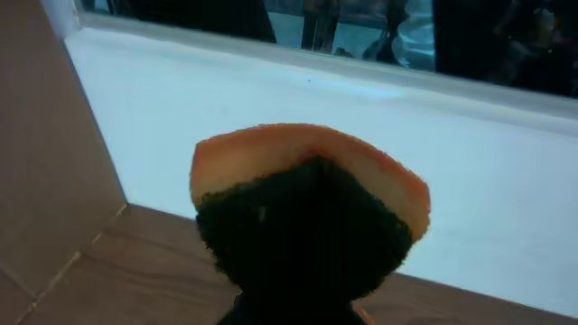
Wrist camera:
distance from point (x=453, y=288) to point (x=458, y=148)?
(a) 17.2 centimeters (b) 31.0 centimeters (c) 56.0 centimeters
b
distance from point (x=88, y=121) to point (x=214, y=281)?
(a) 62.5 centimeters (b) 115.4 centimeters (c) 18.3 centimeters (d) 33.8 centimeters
d
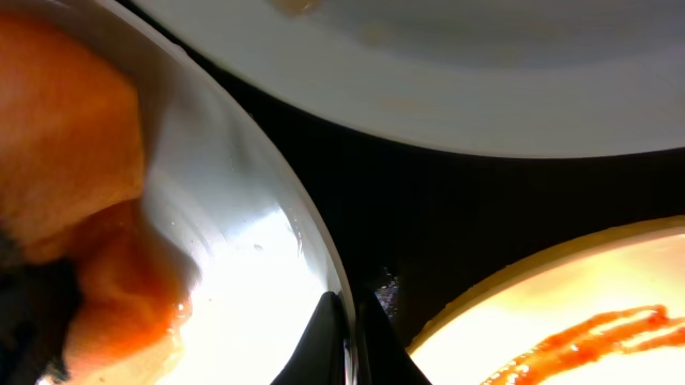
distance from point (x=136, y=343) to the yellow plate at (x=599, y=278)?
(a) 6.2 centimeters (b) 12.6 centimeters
b
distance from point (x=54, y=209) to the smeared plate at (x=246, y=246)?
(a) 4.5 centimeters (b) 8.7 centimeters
a
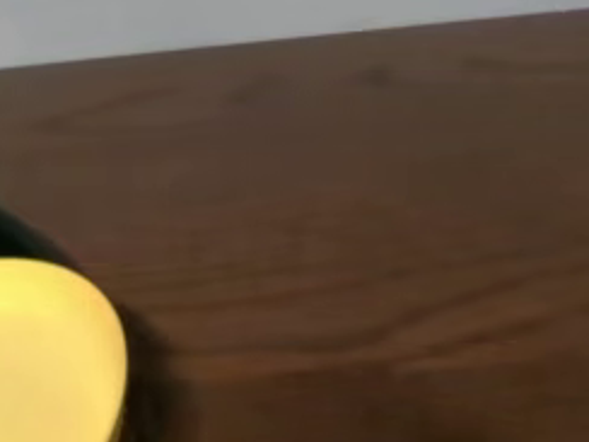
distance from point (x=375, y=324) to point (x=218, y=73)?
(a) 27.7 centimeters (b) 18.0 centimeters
a
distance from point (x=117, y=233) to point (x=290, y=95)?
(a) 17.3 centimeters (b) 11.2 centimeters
a
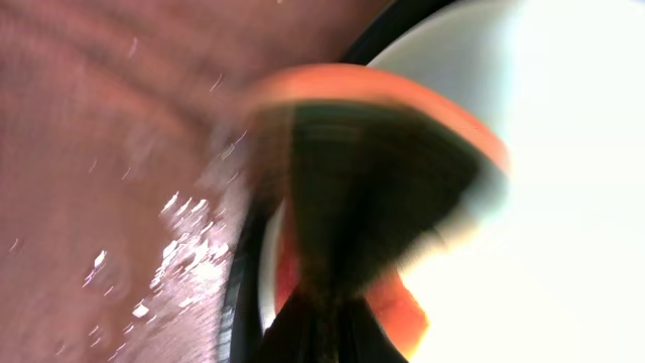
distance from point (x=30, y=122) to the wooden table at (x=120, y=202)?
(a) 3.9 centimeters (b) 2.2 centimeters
a
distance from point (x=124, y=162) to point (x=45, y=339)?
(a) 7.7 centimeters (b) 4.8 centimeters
a
